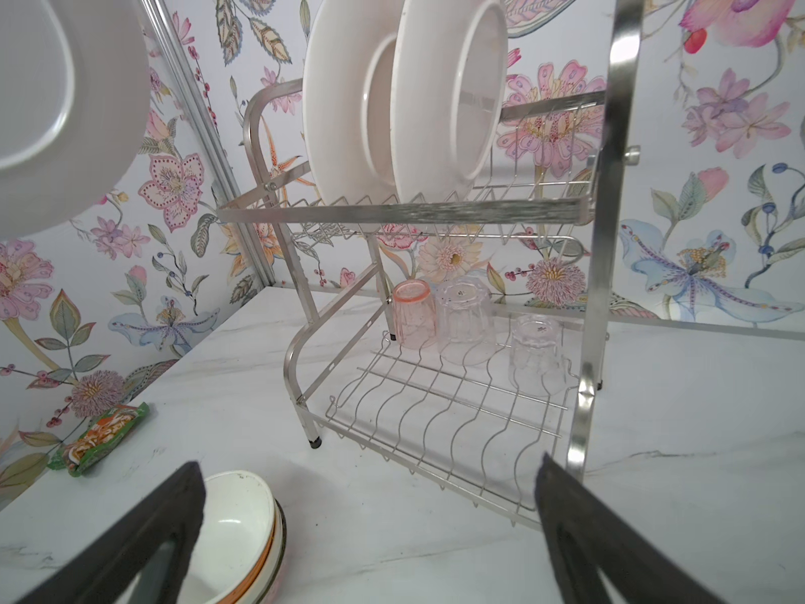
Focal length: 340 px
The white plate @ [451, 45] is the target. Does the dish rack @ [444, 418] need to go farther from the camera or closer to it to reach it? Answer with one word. closer
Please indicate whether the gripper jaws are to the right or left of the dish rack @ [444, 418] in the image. left
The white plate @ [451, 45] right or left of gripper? right
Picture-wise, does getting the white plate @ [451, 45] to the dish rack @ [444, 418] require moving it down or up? down
